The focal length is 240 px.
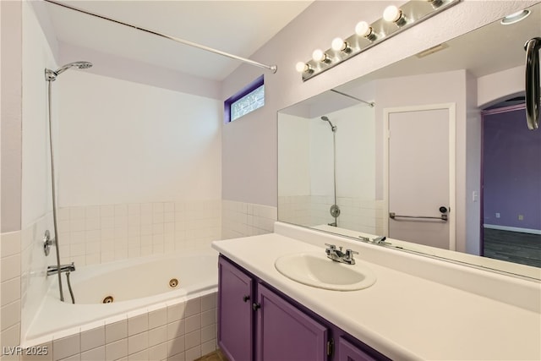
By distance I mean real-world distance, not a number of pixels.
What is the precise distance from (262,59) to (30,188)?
1961 millimetres

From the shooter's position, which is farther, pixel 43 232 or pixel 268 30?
pixel 268 30

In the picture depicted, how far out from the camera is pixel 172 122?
2.70 meters

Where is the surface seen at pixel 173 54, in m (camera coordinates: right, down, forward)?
(-0.96, -1.25, 2.36)

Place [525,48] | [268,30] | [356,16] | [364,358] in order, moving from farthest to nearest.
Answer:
[268,30] → [356,16] → [525,48] → [364,358]

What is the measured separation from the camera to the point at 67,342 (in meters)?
1.30

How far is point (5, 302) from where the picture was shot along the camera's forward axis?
45.3 inches

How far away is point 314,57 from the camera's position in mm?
1559

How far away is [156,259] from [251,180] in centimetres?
128

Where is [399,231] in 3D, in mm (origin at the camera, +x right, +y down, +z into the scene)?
(683, 269, 1261)

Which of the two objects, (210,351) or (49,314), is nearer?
(49,314)

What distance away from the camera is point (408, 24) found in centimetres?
113

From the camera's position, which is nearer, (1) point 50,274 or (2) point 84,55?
(1) point 50,274

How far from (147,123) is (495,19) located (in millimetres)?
2726

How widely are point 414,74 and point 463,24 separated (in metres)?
0.24

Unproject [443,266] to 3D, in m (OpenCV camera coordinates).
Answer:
(0.72, 0.36, 0.99)

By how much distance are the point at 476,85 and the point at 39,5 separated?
8.38ft

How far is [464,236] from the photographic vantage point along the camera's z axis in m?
1.06

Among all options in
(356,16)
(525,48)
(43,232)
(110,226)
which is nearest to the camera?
(525,48)

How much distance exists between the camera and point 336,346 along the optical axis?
81 cm

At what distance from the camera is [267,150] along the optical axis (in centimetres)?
220

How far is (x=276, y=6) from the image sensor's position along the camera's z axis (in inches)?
67.4

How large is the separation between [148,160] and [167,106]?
2.11ft
